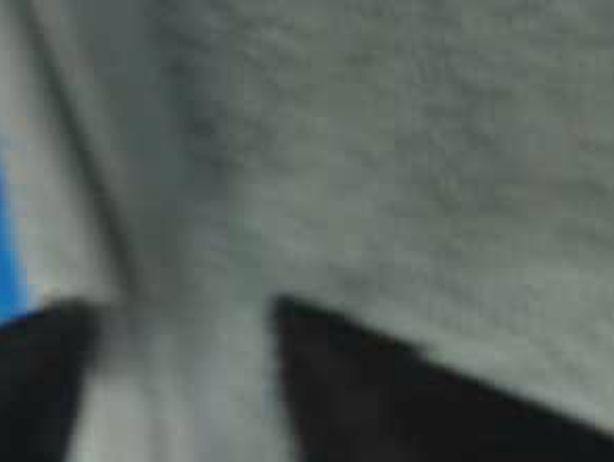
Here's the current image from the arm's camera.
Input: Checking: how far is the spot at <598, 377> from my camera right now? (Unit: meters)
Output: Its depth is about 0.18 m.
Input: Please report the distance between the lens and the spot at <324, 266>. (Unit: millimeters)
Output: Estimated at 176 mm.
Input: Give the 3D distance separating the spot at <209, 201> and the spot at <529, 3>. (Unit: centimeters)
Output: Somewhere around 5 cm.
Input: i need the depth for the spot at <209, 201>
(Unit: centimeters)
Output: That's 17 cm.
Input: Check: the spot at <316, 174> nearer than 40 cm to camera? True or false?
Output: true
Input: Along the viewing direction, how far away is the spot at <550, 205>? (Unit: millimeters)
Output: About 180 mm from the camera.
